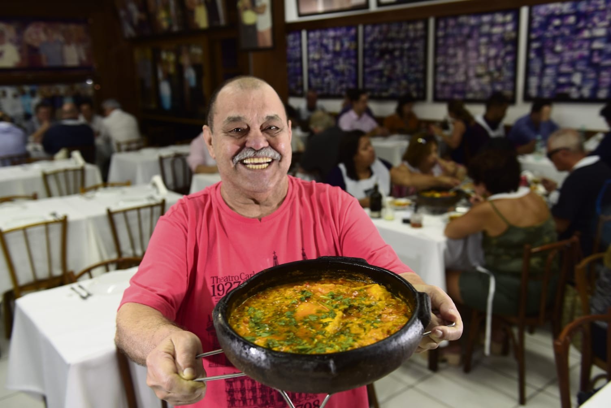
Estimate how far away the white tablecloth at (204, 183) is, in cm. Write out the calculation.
Endpoints: (190, 188), (220, 177)
True span ≈ 34.3 cm
Apparent span = sqrt((220 - 190)^2 + (188 - 177)^2) = 32 px
Focal length ≈ 500 px
Depth = focal length * true span / apparent span = 500 * 34.3 / 32 = 535.9 cm
